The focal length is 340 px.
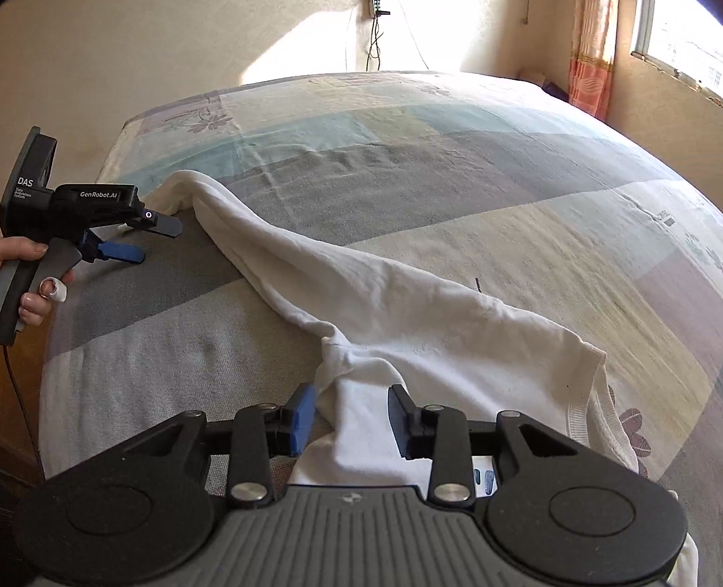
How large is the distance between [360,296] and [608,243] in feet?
1.17

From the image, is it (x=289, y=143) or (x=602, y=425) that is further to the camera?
(x=289, y=143)

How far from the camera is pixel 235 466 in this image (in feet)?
0.20

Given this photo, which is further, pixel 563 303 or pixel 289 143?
pixel 289 143

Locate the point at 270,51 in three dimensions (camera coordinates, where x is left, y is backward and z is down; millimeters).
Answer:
(412, -1275, -1136)

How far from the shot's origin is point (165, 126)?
674 millimetres

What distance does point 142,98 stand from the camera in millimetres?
1135

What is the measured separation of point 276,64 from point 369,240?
1.49m

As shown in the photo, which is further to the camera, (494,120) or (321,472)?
(494,120)

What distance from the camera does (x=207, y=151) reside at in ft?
1.74

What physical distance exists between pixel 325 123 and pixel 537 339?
550 millimetres

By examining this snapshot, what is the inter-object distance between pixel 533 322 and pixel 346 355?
134mm

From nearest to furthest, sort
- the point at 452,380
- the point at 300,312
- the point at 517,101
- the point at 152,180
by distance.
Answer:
the point at 452,380
the point at 300,312
the point at 152,180
the point at 517,101

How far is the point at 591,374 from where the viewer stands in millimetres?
198

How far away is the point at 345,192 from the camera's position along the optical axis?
41.4 centimetres

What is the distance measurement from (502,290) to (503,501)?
0.28 metres

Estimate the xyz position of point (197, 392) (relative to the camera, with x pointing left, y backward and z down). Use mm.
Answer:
(124, -231, 73)

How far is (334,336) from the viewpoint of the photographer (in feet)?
0.80

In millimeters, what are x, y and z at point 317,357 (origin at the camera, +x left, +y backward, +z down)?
(33, -253, 48)

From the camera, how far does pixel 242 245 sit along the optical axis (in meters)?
0.31

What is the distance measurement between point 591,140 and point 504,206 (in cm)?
64.1

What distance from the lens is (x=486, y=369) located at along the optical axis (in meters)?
0.22

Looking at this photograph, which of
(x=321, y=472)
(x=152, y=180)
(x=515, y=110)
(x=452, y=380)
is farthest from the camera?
(x=515, y=110)
